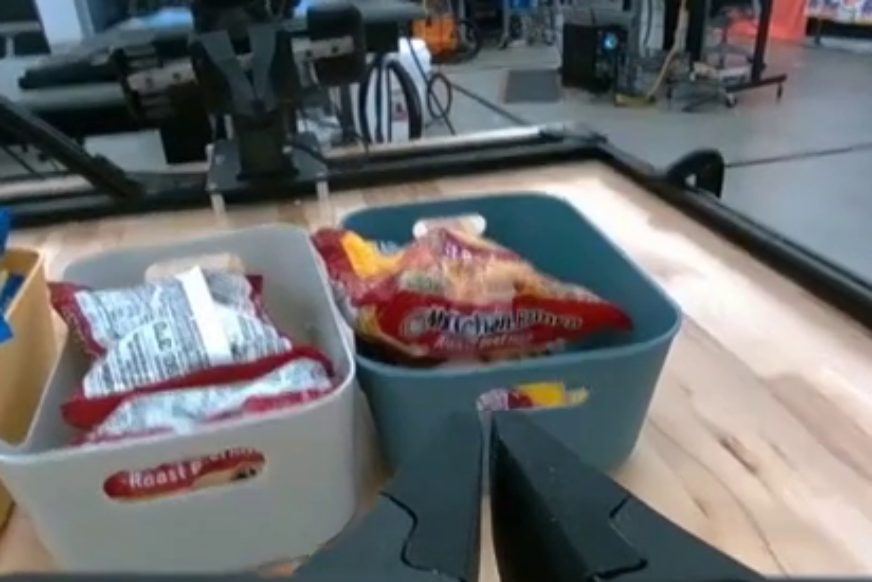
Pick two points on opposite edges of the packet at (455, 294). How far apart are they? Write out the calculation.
True size ~ 12.3 cm
Edge pixels: (337, 294), (591, 294)
Size in the image = 591 - 337 = 254 px
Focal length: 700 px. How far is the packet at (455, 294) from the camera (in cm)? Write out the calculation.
Distance = focal length * true size / size in the image = 700 * 12.3 / 254 = 33.9 cm
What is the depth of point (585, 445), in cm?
31.1
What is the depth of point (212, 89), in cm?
51.0
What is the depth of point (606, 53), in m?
4.899
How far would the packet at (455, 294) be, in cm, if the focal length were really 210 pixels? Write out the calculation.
Distance = focal length * true size / size in the image = 210 * 12.3 / 254 = 10.2 cm
